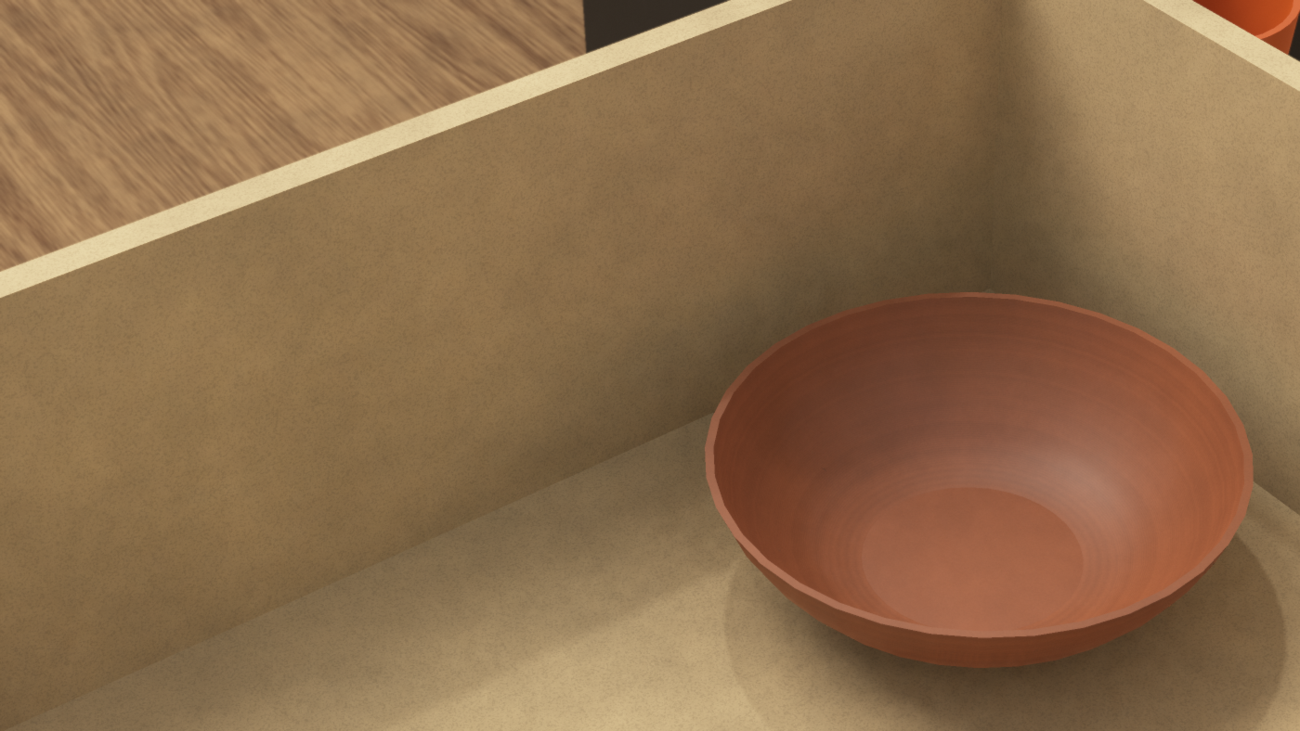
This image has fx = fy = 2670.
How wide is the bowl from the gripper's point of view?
Something like 18.4cm.
